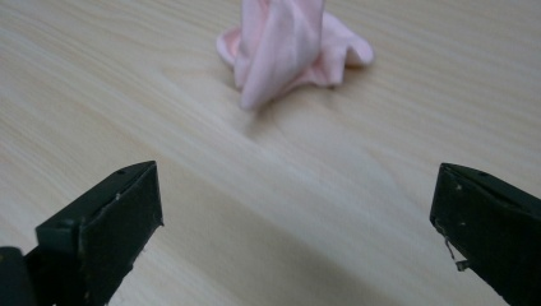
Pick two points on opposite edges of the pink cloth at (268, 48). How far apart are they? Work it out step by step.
Real size ≈ 9.5 cm
Endpoints: (226, 61), (345, 26)
Apparent size = √((345 − 226)² + (61 − 26)²) = 124 px
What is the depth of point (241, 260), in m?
0.147
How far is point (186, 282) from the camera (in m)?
0.143
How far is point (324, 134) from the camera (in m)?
0.177
